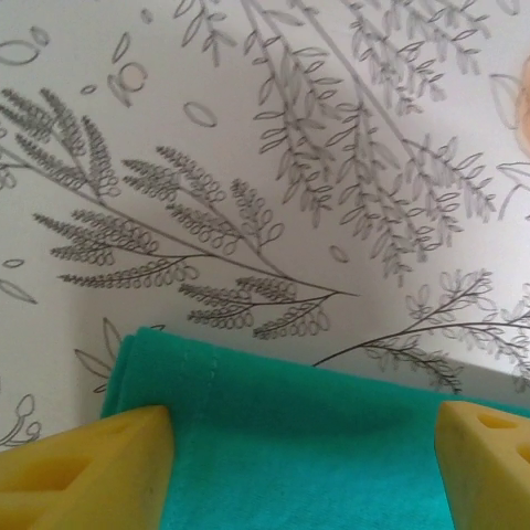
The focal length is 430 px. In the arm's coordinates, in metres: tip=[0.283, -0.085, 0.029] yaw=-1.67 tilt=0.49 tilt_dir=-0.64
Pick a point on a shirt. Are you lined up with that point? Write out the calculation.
Shirt: pixel (304, 443)
Where the gripper would land: (293, 408)
Offset right in the image ~ 0.002 m
Offset up in the image ~ -0.010 m
Image right, in the arm's axes = (cos(yaw), sin(yaw)) = (cos(-1.67), sin(-1.67)) = (-0.099, -0.995)
Image up, in the arm's axes = (-sin(yaw), cos(yaw)) = (0.995, -0.099)
Move = offset right * image right + offset up * image up = 0.002 * (-0.099, -0.995) + (-0.010) * (0.995, -0.099) = (-0.010, -0.001) m
Target = tip + move = (0.283, -0.085) + (-0.010, -0.001) = (0.273, -0.086) m
Length of the move = sqrt((-0.010)**2 + (-0.001)**2) = 0.010 m
Lined up (within 0.02 m)? 0.010 < 0.02, so yes
